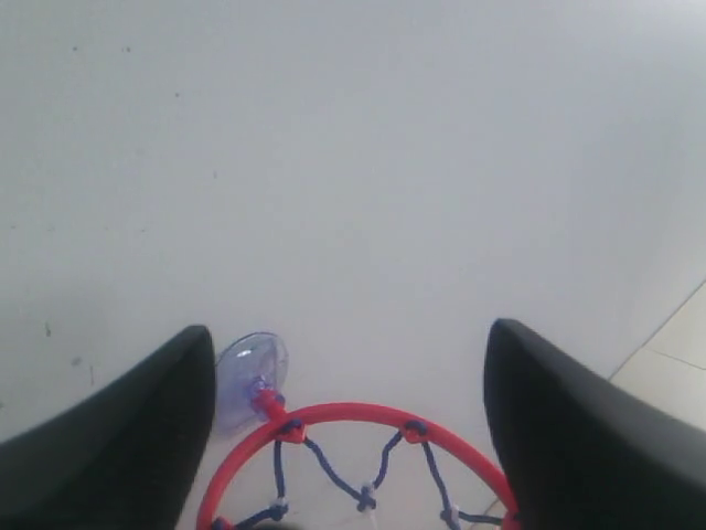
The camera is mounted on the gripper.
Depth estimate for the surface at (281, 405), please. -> Maybe 0.199 meters.
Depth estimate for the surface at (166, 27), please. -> Maybe 0.142 meters.
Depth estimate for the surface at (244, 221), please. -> Maybe 0.178 meters.
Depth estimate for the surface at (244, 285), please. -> Maybe 0.187 meters.
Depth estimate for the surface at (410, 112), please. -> Maybe 0.219 meters.
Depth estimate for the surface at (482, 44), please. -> Maybe 0.238 meters.
